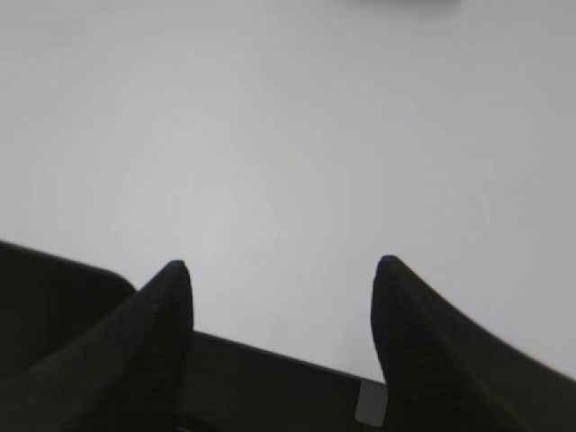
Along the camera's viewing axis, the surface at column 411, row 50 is 0.42 metres out.
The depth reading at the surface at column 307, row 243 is 0.34 metres.
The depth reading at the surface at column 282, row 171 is 0.36 metres.
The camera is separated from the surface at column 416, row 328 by 0.09 metres.
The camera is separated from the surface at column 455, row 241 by 0.34 metres.
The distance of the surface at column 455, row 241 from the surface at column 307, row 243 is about 0.11 metres.
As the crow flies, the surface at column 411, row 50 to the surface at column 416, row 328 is 0.39 metres.
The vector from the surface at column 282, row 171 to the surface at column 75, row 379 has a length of 0.30 metres.
